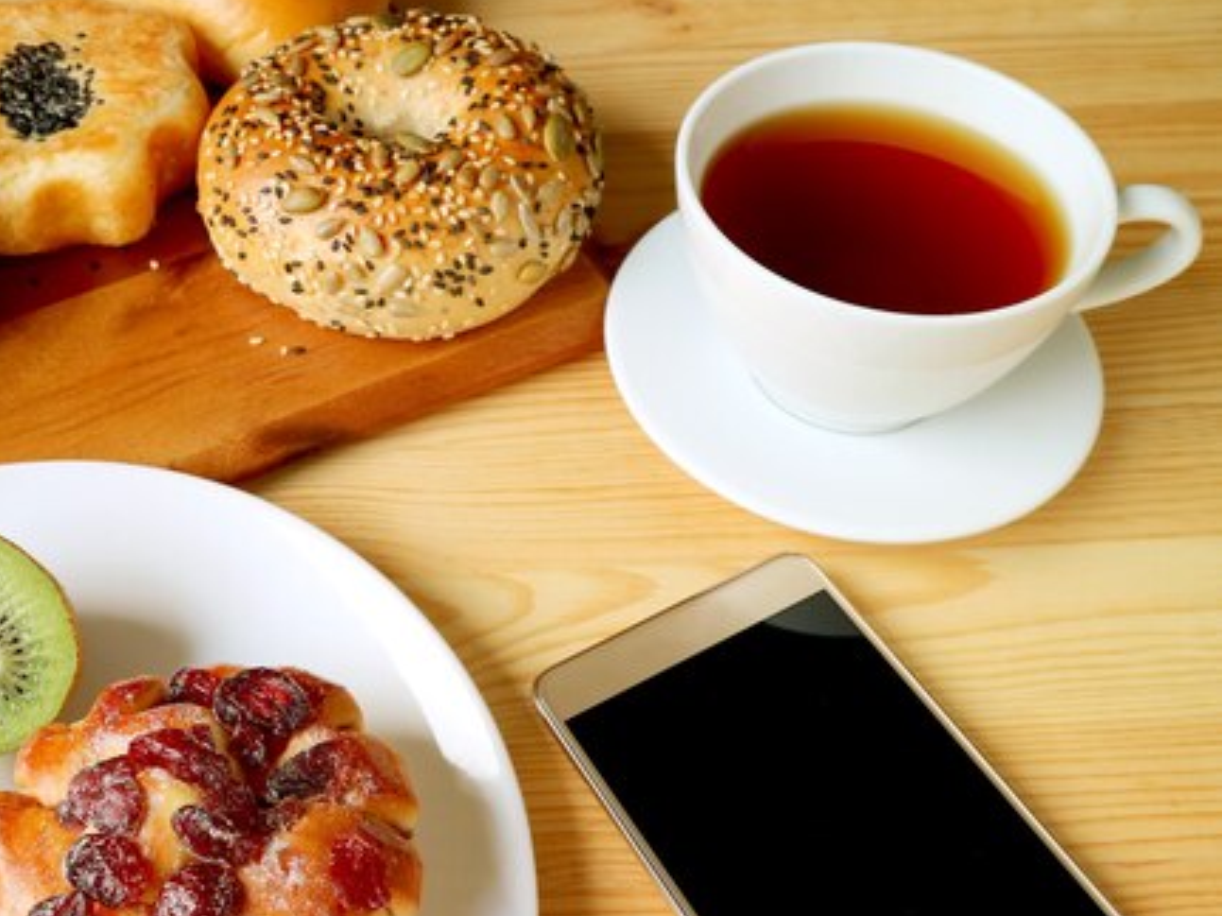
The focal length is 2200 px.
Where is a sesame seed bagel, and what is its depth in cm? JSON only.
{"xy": [401, 174], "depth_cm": 56.8}
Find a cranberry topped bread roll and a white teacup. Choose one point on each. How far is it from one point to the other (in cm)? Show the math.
Cranberry topped bread roll: pixel (191, 877), depth ≈ 45.2 cm
White teacup: pixel (897, 344), depth ≈ 50.7 cm
Offset in the image plane ≈ 19.5 cm
Depth offset = 50.7 - 45.2 = 5.5 cm
Straight-line distance = sqrt(offset in the image plane^2 + depth offset^2) = sqrt(19.5^2 + 5.5^2) = 20.3 cm
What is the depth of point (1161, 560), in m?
0.552
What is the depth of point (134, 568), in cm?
54.2
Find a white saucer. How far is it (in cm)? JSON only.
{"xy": [840, 466], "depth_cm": 55.0}
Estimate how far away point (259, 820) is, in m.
0.465
